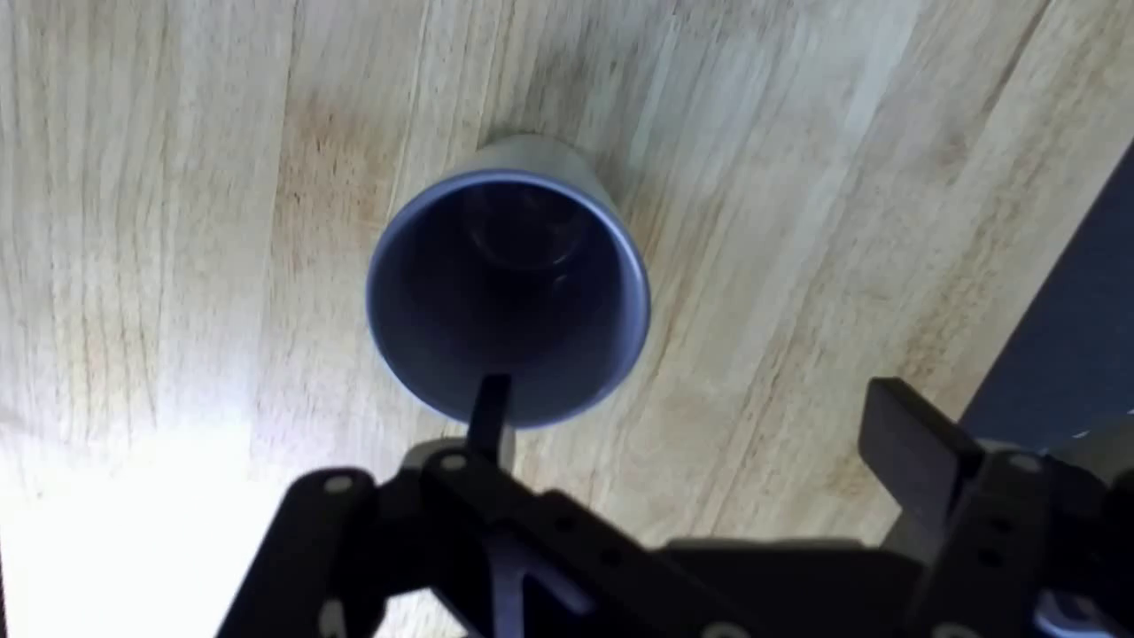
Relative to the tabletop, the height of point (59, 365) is 0.0 cm.
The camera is 31.0 cm above the tabletop.
